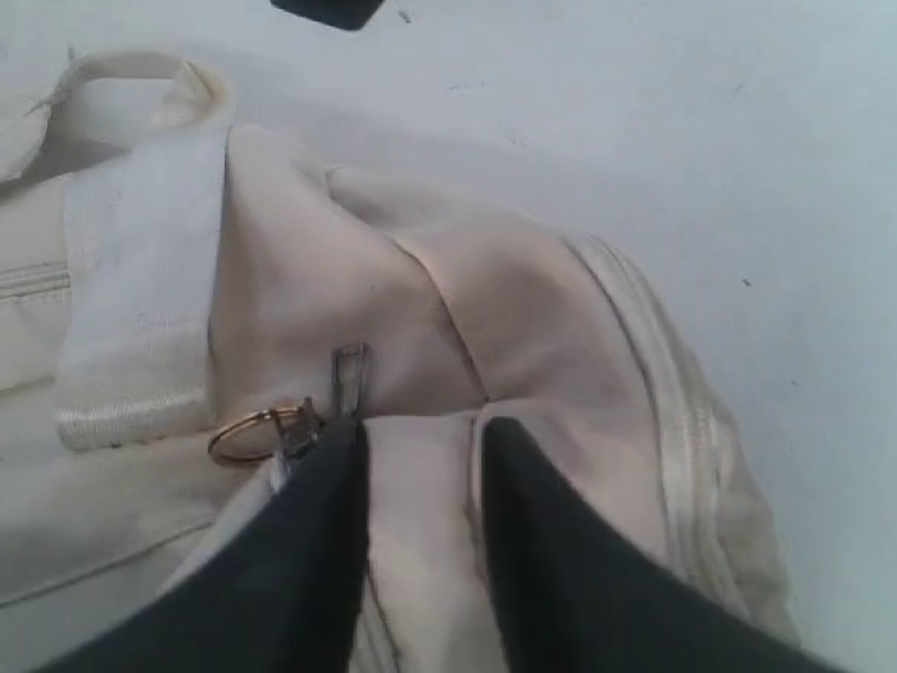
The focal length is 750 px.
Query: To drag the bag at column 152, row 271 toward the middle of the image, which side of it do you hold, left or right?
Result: right
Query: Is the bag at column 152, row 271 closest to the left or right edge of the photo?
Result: left
